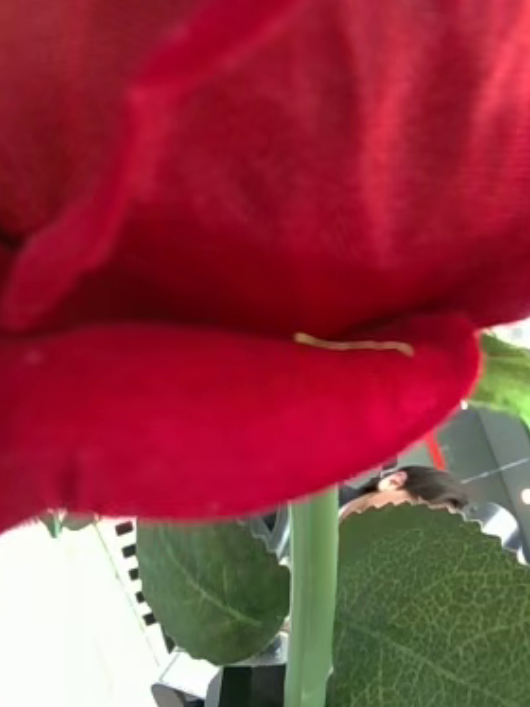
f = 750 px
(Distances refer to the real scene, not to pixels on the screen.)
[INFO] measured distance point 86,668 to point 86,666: 0.2cm
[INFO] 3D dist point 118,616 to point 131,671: 5.8cm
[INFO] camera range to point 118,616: 81.3cm
